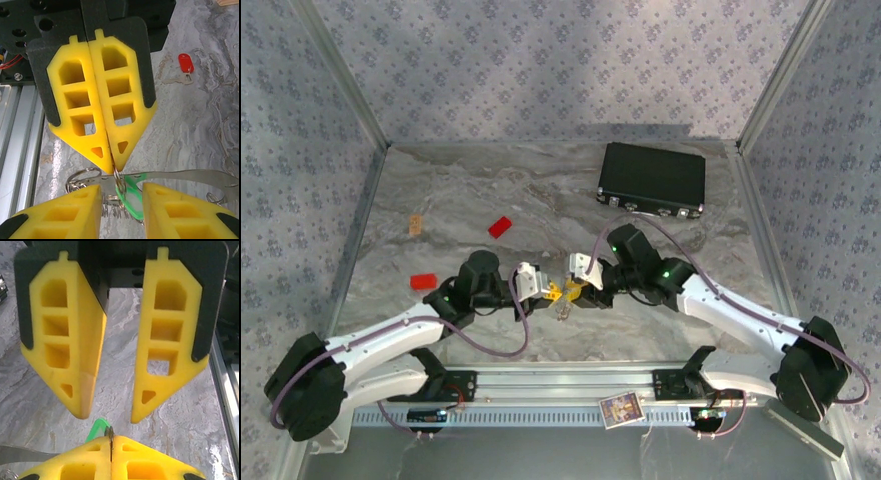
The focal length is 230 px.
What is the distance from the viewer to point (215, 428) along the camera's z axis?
0.267m

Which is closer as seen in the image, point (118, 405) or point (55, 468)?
point (55, 468)

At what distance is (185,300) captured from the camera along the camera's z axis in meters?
0.080

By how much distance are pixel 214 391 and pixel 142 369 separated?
24.8 cm

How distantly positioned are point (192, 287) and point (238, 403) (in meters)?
0.257

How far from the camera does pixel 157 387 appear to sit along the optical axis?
0.087 meters

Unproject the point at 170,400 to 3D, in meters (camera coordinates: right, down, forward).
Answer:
(0.064, 0.050, 0.296)

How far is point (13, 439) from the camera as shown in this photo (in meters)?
0.265

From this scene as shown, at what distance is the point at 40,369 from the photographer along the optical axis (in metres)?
0.092

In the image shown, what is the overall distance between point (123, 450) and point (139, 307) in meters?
0.396

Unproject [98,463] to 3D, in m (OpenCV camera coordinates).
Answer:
(-0.006, 0.031, 0.070)

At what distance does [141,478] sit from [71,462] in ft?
0.075

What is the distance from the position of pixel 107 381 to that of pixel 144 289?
0.818ft

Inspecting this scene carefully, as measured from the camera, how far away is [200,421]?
27.4 centimetres

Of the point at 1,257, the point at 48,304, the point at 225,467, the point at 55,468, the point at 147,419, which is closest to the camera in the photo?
the point at 55,468

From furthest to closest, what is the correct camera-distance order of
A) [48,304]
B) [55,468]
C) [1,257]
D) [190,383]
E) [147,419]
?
1. [1,257]
2. [190,383]
3. [147,419]
4. [48,304]
5. [55,468]

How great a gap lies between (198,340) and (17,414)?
0.273 metres

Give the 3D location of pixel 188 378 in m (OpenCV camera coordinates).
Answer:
(0.025, 0.007, 0.085)

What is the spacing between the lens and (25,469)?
24.1cm

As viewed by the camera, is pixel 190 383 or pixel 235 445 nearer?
pixel 235 445

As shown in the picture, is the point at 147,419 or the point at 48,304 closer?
the point at 48,304

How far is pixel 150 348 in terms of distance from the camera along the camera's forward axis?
8.4 cm

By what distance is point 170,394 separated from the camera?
88 millimetres
